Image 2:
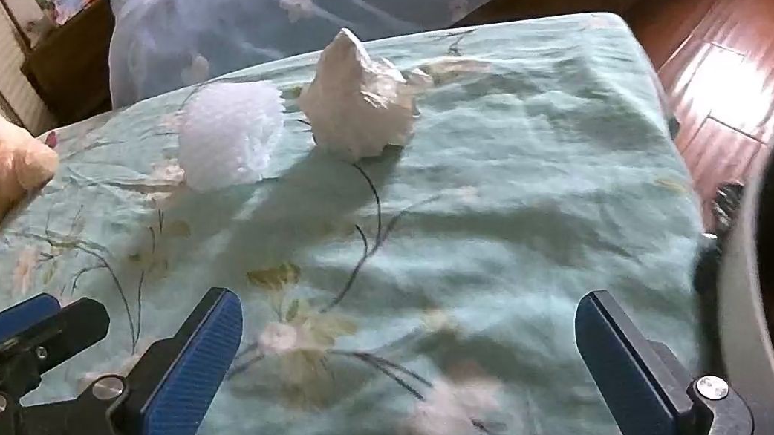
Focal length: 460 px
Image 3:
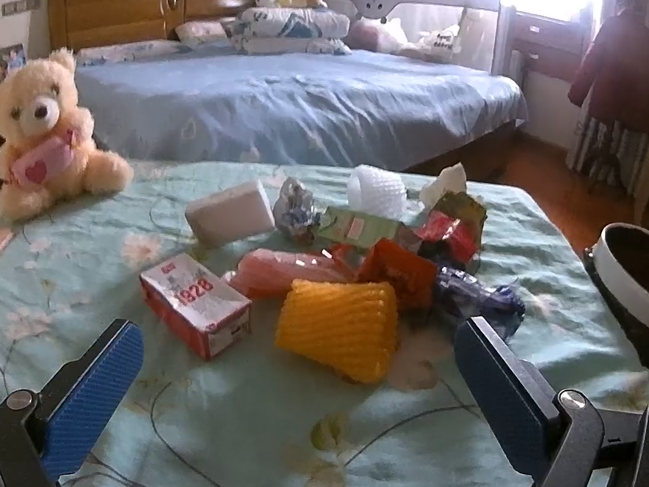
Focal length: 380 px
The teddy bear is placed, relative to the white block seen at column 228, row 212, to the left in this shot.
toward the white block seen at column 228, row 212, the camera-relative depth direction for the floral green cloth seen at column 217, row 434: farther
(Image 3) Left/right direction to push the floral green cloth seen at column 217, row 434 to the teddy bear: left.
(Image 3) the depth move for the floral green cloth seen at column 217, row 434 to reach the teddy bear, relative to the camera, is farther
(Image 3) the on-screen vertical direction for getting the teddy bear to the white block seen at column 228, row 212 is down
